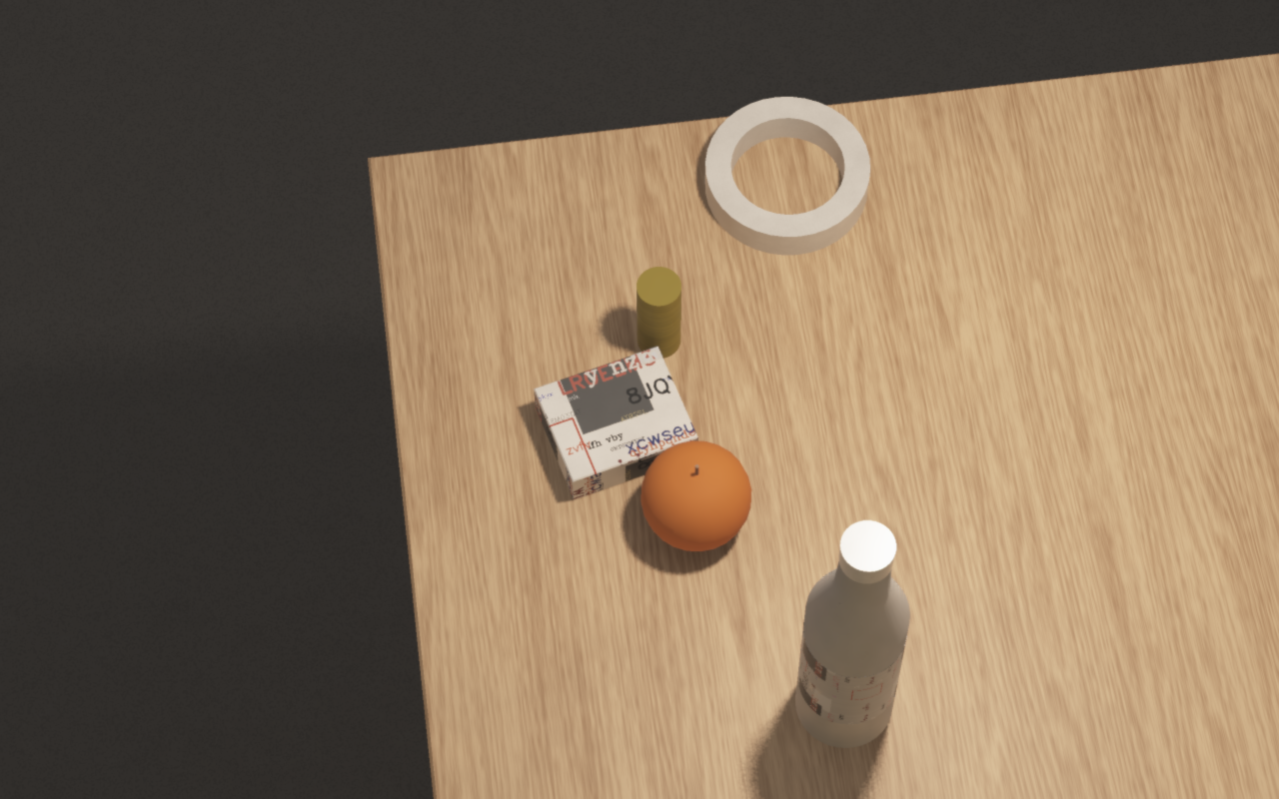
Q: Quick one: depth of the cylinder at x=658, y=311 (m)?
A: Roughly 1.80 metres.
Q: Estimate the distance from the camera to the box at x=613, y=420. [m]
A: It's 1.81 metres away.
Q: How far back from the lens is the bottle at x=853, y=642 (m)?
A: Looks like 1.60 metres.
Q: Which is the more faraway one, the spot at x=837, y=613 or the spot at x=689, y=110?
A: The spot at x=689, y=110 is more distant.
Q: Is the spot at x=274, y=171 more in the foreground than the spot at x=530, y=545?
A: no
Q: Looking at this photo, what's the depth of the spot at x=1051, y=652 (m)?
A: It's roughly 1.76 metres from the lens.
Q: Which is further off, the spot at x=683, y=117 or the spot at x=929, y=100?
A: Farther: the spot at x=683, y=117
